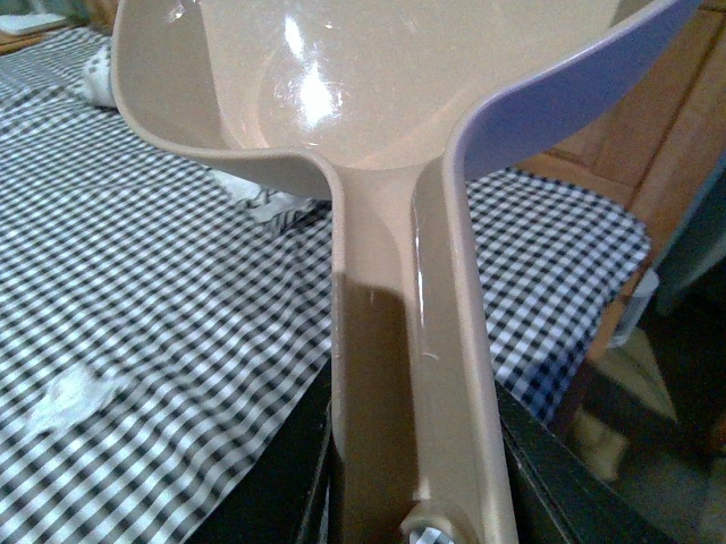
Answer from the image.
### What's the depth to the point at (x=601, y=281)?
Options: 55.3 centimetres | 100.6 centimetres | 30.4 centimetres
55.3 centimetres

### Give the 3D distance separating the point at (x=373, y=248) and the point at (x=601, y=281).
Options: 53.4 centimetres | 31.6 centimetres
53.4 centimetres

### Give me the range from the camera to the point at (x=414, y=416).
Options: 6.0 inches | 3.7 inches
3.7 inches

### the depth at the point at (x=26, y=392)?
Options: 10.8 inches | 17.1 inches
17.1 inches

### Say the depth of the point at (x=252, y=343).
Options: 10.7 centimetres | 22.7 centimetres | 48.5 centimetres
48.5 centimetres

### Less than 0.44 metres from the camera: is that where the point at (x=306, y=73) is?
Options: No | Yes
Yes

